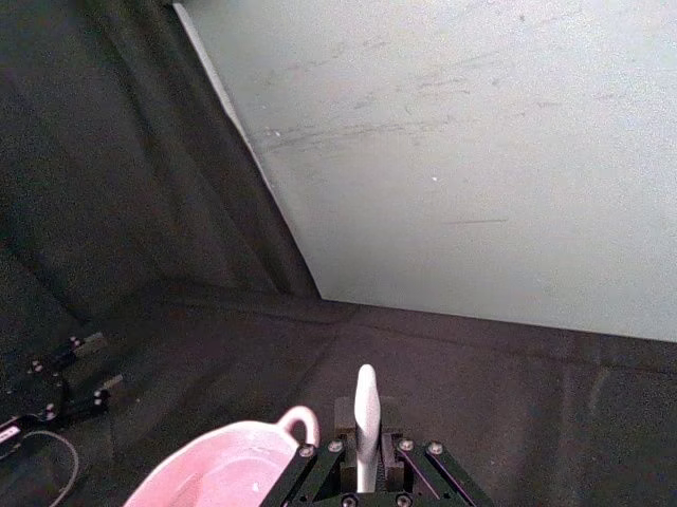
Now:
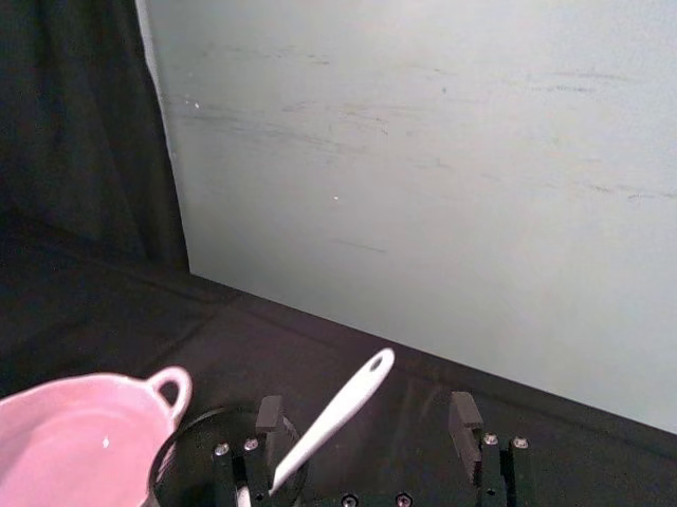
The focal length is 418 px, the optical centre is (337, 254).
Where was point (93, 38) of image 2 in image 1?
[178, 109]
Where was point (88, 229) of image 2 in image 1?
[223, 276]
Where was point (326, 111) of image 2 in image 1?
[397, 93]
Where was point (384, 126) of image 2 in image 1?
[464, 85]
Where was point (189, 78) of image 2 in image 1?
[264, 112]
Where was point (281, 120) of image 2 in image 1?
[357, 119]
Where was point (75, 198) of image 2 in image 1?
[205, 251]
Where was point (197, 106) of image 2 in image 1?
[278, 134]
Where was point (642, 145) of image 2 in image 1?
out of view
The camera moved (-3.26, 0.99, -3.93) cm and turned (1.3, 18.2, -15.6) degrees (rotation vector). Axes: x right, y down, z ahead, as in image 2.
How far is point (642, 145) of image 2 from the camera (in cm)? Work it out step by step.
Same point in image 1: out of view, so can't triangulate
Estimated depth ≈ 55.8 cm
